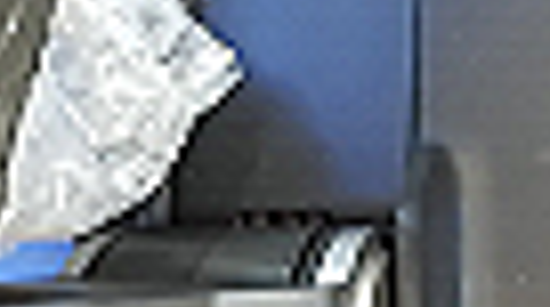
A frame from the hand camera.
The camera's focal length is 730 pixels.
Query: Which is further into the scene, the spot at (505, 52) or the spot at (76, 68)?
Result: The spot at (505, 52)
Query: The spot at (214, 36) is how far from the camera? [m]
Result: 0.531 metres
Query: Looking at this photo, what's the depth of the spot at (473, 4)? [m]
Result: 0.411 metres
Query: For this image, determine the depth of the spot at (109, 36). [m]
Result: 0.356 metres
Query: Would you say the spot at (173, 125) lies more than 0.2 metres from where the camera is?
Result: Yep
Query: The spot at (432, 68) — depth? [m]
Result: 0.413 metres
